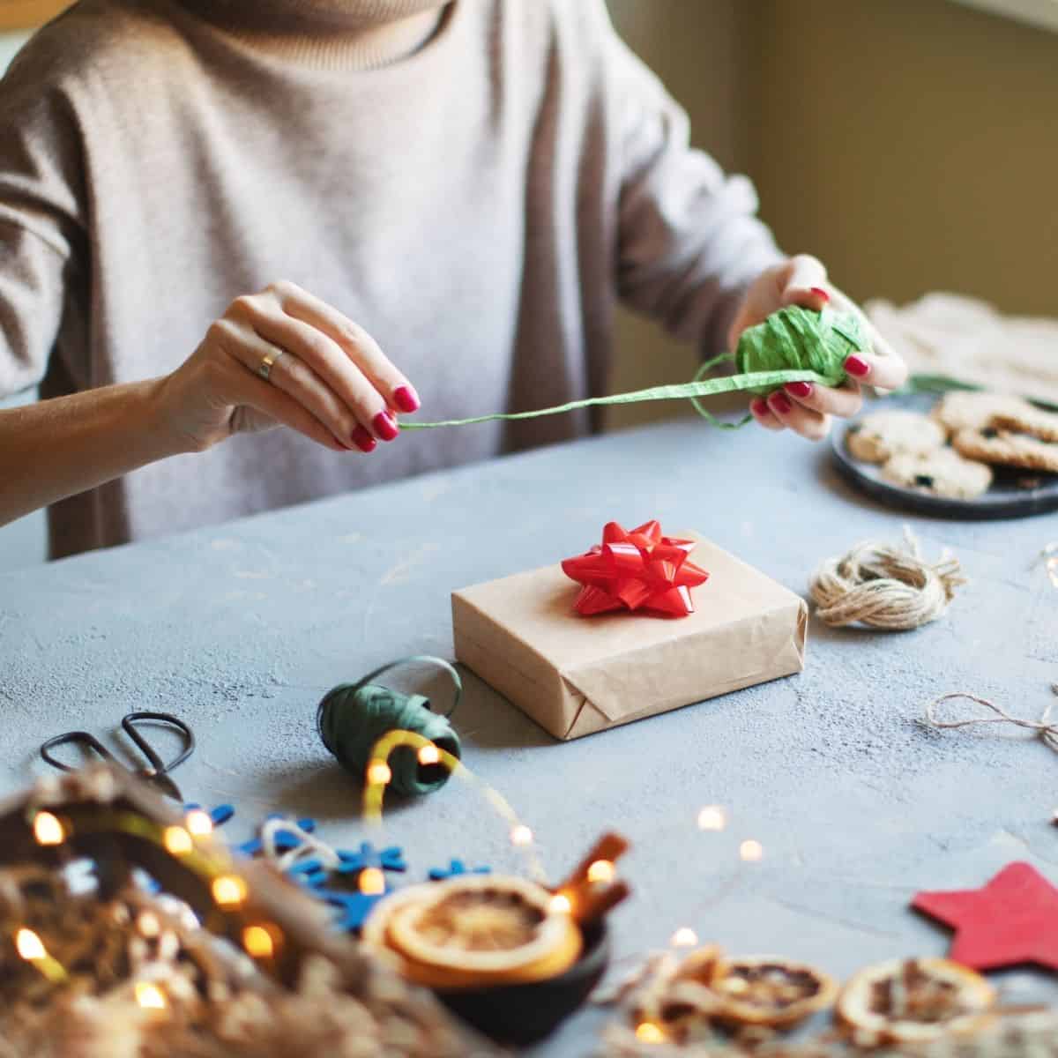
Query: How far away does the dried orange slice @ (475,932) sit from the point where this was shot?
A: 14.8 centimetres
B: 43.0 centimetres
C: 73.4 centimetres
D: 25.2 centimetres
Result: C
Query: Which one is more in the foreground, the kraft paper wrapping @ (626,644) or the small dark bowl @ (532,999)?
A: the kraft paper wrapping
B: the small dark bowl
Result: B
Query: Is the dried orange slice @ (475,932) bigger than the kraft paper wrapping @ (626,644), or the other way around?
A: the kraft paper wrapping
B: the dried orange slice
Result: A
